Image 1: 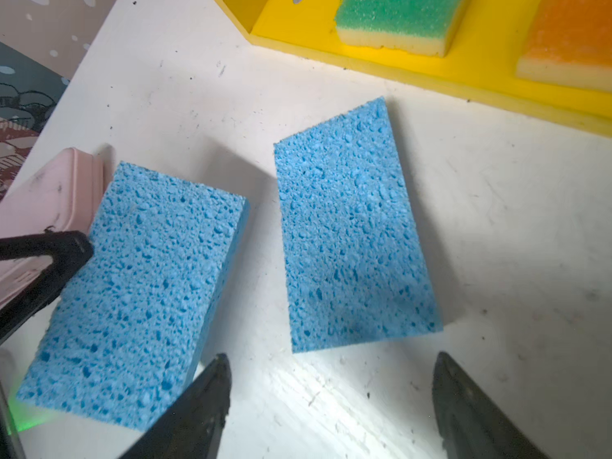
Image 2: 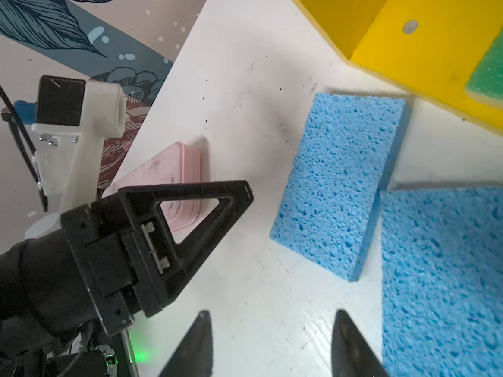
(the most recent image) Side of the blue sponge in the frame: right.
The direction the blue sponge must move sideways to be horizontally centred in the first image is right.
